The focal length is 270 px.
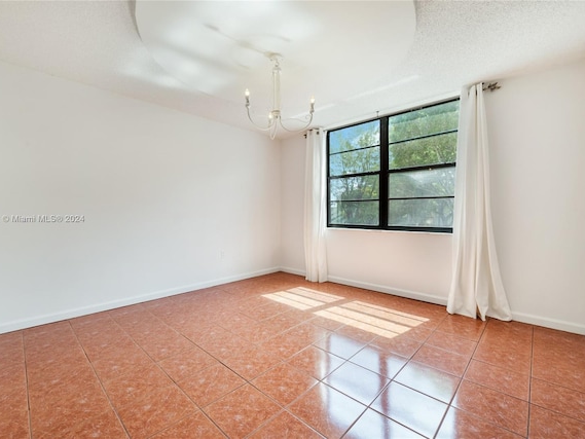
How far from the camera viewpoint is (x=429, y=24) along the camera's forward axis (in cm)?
209

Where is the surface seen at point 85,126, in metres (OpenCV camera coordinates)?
(-2.38, -1.06, 2.97)

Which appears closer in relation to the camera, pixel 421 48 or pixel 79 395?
pixel 79 395

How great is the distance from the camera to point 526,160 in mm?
2881

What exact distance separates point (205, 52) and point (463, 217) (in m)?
3.07

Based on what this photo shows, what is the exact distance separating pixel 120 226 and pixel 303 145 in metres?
3.19

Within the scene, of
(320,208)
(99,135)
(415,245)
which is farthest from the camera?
(320,208)

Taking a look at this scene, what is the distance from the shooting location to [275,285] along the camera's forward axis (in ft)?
14.1

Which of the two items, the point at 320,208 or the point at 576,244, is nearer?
the point at 576,244

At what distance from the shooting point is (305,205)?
15.1 ft

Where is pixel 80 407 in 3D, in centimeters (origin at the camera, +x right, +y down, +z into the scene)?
(-129, 114, 157)

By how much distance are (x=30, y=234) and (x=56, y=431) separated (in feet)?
6.98

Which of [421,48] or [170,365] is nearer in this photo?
[170,365]

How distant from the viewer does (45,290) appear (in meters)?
2.70

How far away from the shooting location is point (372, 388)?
182 centimetres

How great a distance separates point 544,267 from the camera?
2.81 metres

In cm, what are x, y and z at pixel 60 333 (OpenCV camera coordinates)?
(-226, 111, 250)

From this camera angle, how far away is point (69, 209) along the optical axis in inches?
113

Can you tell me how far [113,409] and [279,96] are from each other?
2.70m

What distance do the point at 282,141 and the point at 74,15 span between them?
3598mm

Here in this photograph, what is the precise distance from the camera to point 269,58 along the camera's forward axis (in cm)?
213

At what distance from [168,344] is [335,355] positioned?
58.1 inches

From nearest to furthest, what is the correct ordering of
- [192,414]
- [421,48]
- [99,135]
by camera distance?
[192,414], [421,48], [99,135]
